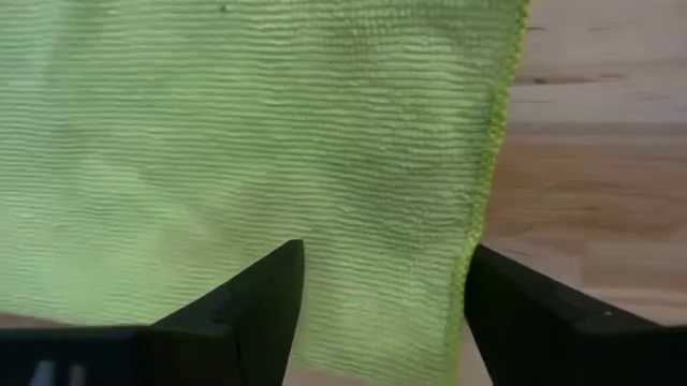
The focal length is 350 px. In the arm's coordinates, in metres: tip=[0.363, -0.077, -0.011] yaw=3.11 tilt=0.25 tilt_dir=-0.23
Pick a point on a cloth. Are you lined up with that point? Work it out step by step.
Cloth: pixel (225, 128)
Where the gripper would land: (384, 252)
Error right in the image: about -0.049 m
Error up in the image: about 0.036 m
Image right, in the arm's axes = (cos(yaw), sin(yaw)) = (cos(3.11), sin(3.11)) = (-1.000, 0.032)
Image up, in the arm's axes = (-sin(yaw), cos(yaw)) = (-0.032, -1.000)
Move = error right * image right + error up * image up = -0.049 * (-1.000, 0.032) + 0.036 * (-0.032, -1.000) = (0.048, -0.038) m
Goal = tip + move = (0.363, -0.077) + (0.048, -0.038) = (0.411, -0.115) m
Distance to move = sqrt(0.048^2 + (-0.038)^2) = 0.061 m
Lined up (within 0.02 m)? 0.061 >= 0.02, so no
